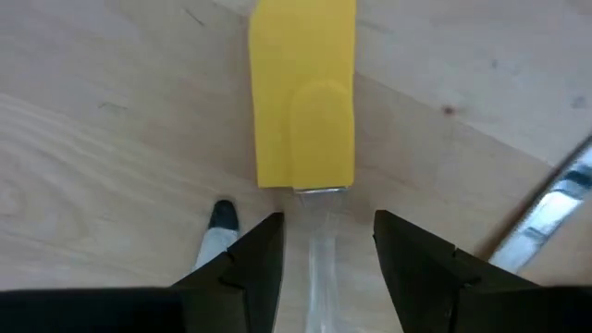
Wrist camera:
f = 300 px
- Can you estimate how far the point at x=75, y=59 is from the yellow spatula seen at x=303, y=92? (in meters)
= 0.066
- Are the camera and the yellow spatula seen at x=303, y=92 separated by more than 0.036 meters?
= yes
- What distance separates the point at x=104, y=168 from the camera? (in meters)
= 0.096
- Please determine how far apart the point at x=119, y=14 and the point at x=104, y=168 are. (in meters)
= 0.047
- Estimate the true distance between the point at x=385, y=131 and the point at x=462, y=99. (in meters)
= 0.029
